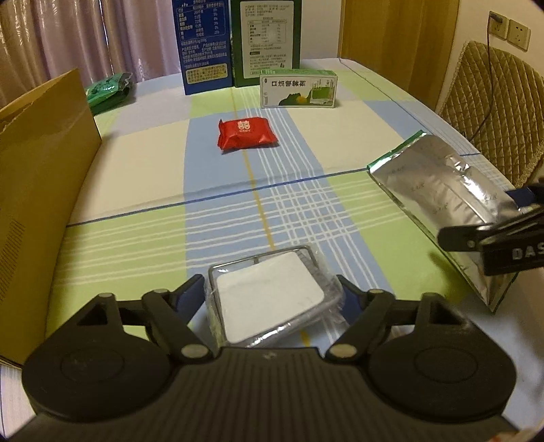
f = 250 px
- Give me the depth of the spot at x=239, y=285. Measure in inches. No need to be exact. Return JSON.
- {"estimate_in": 5}
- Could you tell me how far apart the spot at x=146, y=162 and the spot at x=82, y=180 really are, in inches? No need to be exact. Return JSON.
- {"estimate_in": 3}
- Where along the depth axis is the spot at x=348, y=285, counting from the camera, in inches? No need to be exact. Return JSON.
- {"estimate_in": 5}
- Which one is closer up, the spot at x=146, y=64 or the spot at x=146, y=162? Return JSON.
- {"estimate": "spot at x=146, y=162"}
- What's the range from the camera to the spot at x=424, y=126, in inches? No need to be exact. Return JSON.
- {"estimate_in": 13}
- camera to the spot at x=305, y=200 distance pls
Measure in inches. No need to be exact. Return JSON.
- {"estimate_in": 9}
